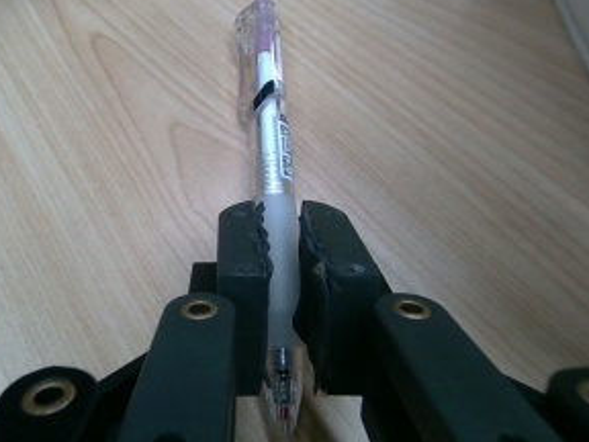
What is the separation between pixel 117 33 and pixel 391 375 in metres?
0.158

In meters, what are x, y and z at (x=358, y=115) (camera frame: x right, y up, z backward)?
(0.020, 0.034, -0.145)

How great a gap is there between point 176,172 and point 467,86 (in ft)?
0.326

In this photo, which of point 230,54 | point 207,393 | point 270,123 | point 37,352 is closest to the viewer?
point 207,393

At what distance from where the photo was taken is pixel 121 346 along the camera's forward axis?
0.103 m

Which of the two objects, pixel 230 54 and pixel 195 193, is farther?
pixel 230 54

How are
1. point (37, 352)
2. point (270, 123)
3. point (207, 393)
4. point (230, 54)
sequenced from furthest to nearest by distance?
point (230, 54)
point (270, 123)
point (37, 352)
point (207, 393)

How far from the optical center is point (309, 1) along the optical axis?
0.176 metres

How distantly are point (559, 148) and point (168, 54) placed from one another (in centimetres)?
13.1

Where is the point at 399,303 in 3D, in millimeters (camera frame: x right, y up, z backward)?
(17, -13, -74)

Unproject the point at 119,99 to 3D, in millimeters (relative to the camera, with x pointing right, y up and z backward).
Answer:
(-60, 42, -145)

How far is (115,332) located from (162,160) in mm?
54

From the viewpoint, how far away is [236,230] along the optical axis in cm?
8.8

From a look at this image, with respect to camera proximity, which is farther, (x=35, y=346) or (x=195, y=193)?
(x=195, y=193)

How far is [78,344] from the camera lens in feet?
0.335

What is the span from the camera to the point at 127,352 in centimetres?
10.2

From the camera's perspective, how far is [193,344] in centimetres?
6.2

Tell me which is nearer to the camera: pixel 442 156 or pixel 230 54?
pixel 442 156

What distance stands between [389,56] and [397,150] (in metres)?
0.043

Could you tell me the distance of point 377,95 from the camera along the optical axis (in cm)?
15.0

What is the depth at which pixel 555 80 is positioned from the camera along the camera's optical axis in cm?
15.7

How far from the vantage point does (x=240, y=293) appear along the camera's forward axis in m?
0.076

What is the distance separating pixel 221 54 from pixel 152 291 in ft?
0.304
